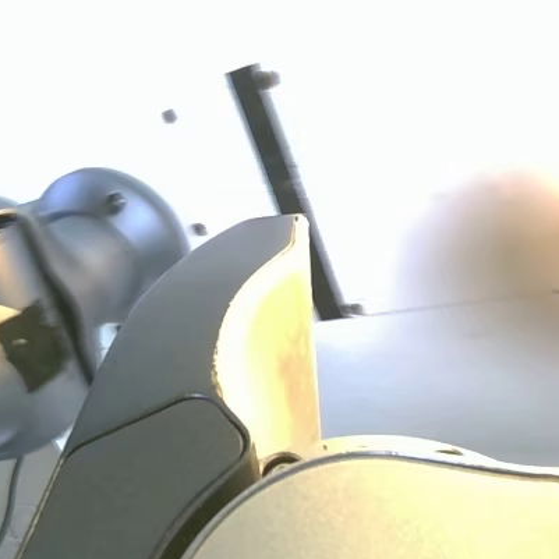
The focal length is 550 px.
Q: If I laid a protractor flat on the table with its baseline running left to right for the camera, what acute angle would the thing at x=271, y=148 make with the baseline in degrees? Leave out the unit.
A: 68
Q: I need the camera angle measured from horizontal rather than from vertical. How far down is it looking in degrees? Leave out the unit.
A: 56
